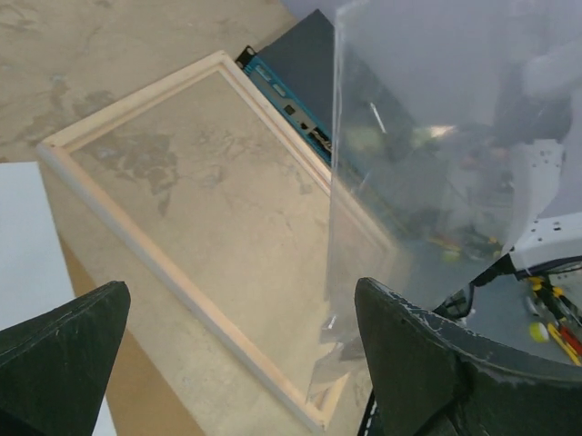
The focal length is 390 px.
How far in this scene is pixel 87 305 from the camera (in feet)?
0.354

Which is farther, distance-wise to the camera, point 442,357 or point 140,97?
point 140,97

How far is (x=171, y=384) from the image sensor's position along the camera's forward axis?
0.375m

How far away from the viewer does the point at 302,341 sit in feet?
1.641

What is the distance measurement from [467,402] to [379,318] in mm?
50

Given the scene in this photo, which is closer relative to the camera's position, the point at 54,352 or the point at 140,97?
the point at 54,352

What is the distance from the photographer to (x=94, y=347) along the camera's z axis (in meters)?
0.110

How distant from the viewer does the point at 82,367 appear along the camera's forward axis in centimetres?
10.3

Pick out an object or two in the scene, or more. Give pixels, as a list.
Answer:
- clear sheet (435, 135)

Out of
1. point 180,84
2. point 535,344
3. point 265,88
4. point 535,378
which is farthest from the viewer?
point 535,344

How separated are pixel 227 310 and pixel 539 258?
474 mm

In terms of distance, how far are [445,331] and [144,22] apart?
600 mm

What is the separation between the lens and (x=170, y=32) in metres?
0.572

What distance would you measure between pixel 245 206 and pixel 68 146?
22.7 centimetres

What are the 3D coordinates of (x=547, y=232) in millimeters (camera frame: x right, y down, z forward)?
(376, 22, 599)

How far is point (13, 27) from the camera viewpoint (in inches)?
16.36

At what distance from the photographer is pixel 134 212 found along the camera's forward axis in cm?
42.1

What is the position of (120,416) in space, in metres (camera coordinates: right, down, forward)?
(-0.151, 0.176, 0.331)
